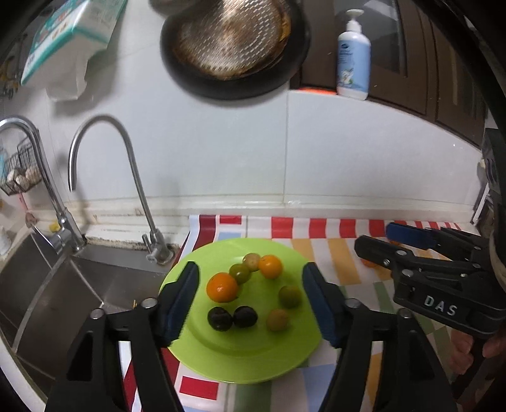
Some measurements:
Between the green plate near column 248, row 355 and the smaller orange near column 269, row 265, what's the distance?
1) 0.121 meters 2) 0.502 meters 3) 0.246 meters 4) 0.059 meters
-> 1)
Would the smaller orange near column 269, row 265 make it through a 0.01 meters-wide passage?
1) Yes 2) No
-> 2)
how far is the striped cloth near column 325, row 242 from the soap bottle near column 348, row 66 in real life
1) 0.170 meters 2) 0.319 meters
-> 2)
